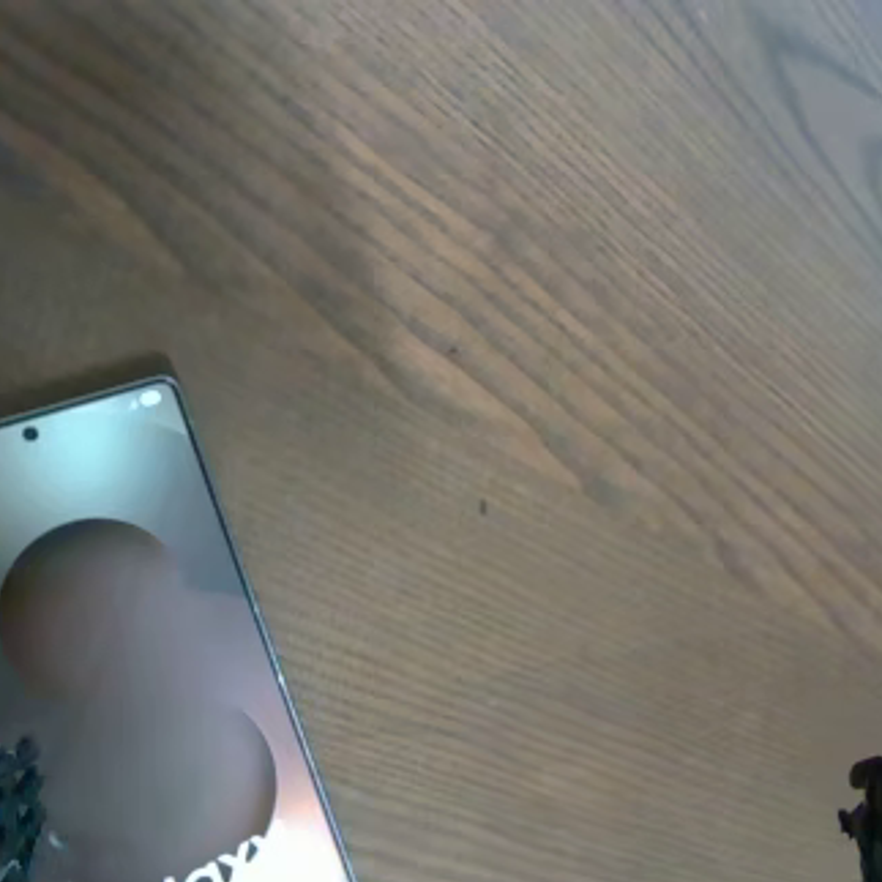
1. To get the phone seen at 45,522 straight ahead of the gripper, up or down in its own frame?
down
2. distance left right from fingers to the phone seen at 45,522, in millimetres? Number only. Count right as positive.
-102
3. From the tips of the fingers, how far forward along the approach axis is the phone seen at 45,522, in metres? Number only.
0.118
